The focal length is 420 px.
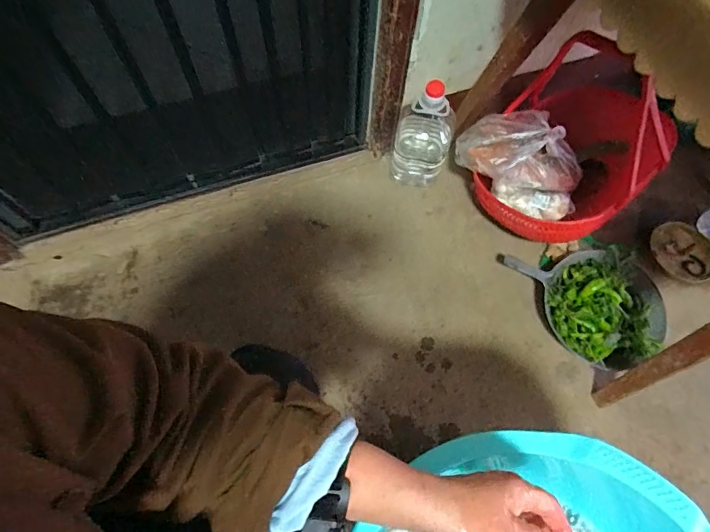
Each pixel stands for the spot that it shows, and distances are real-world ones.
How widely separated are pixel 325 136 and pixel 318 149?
0.115 feet

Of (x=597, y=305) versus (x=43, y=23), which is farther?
(x=597, y=305)

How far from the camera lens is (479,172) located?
85.1 centimetres

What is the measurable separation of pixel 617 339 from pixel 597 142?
0.458 metres

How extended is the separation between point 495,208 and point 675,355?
0.384 metres

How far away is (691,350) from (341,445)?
58.0 cm

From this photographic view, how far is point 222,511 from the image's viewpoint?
0.304 metres

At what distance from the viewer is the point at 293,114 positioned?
886mm

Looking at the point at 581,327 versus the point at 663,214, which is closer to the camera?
the point at 581,327

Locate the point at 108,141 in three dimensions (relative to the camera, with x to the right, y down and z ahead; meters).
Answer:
(-0.467, -0.236, 0.797)

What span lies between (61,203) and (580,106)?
1104mm

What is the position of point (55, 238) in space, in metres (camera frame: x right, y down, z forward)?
(-0.615, -0.058, 0.865)

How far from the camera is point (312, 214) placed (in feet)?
3.155

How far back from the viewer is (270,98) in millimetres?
846

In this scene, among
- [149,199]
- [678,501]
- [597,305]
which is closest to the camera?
[678,501]

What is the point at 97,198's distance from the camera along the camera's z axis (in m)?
0.863

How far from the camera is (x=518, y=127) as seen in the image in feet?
2.736

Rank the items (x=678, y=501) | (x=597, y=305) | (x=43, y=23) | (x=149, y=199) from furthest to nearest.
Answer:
(x=149, y=199) → (x=597, y=305) → (x=43, y=23) → (x=678, y=501)

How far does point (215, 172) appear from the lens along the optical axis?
914 millimetres

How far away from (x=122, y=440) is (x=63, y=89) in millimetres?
674

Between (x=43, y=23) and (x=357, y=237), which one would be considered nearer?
(x=43, y=23)

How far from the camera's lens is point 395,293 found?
0.892 m

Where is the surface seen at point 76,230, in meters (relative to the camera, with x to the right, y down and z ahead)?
(-0.578, -0.073, 0.873)
